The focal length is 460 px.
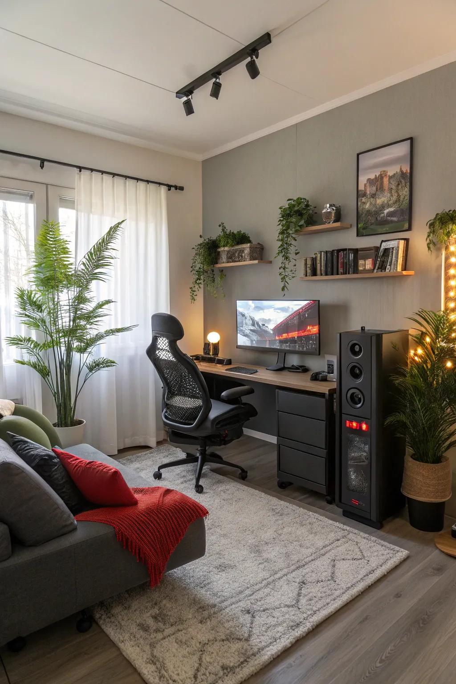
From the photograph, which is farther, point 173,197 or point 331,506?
point 173,197

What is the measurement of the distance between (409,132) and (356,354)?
1.54m

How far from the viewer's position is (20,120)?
3.51m

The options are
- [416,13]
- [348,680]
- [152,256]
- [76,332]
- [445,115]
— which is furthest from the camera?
[152,256]

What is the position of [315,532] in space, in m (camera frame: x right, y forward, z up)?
(0.49, 2.62, -1.08)

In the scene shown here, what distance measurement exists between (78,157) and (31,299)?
1326 mm

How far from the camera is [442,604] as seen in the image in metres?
2.01

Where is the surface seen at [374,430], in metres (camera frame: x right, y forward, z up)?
(0.83, 2.64, -0.50)

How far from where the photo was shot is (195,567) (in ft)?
7.52

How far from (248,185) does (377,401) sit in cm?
249

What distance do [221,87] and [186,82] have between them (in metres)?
0.24

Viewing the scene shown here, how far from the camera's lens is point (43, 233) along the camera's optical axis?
3318mm

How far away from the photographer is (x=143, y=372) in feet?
13.9

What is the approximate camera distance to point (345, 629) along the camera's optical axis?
6.14 ft

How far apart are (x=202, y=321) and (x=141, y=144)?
1.78m

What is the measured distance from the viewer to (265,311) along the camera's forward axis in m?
3.98

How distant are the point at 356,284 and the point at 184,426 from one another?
1.62m

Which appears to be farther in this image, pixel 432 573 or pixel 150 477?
pixel 150 477

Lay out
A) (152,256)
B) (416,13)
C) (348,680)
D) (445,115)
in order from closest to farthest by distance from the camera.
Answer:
(348,680), (416,13), (445,115), (152,256)

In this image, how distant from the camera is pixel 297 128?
3764 mm

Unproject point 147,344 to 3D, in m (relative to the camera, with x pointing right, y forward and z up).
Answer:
(-0.74, 4.25, -0.02)

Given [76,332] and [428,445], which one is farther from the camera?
[76,332]

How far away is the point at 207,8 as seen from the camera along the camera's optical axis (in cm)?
233
